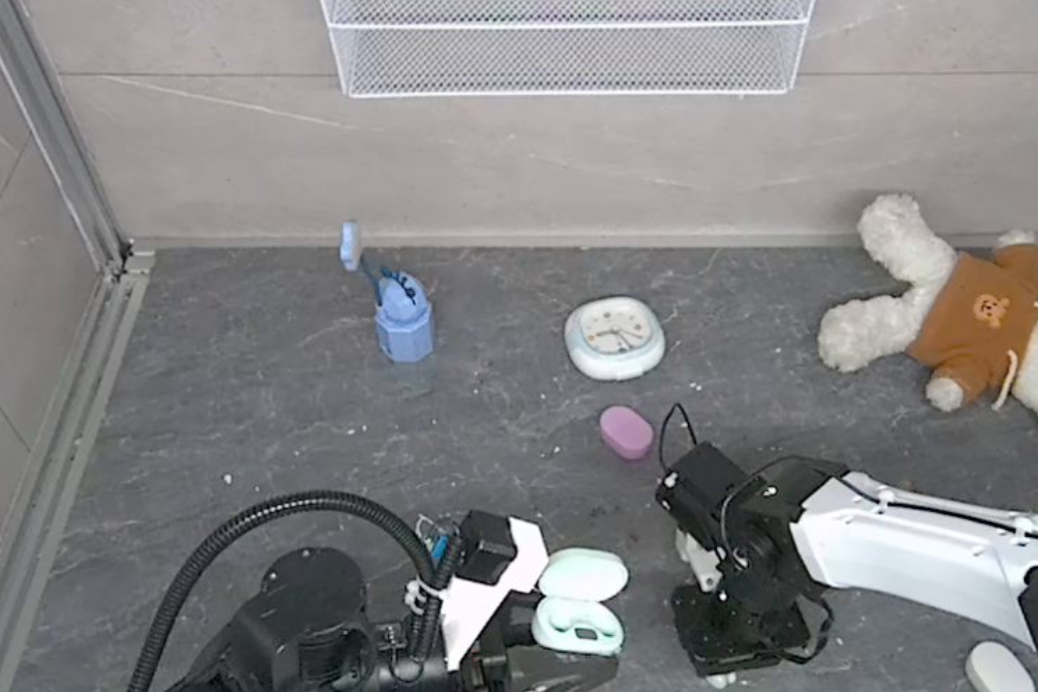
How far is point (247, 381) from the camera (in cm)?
110.7
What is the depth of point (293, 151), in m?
1.14
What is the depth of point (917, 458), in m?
1.04
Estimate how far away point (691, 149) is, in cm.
117.0
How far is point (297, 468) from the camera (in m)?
1.04
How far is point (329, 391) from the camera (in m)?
1.10
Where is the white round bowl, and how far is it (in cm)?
(607, 336), 111.3 cm
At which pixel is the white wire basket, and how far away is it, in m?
(735, 18), 0.901 m
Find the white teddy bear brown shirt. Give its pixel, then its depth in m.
(987, 320), 1.057 m
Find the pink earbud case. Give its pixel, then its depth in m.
(622, 429), 1.040 m
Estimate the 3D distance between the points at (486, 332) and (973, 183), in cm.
60.6
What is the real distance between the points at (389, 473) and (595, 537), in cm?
21.8
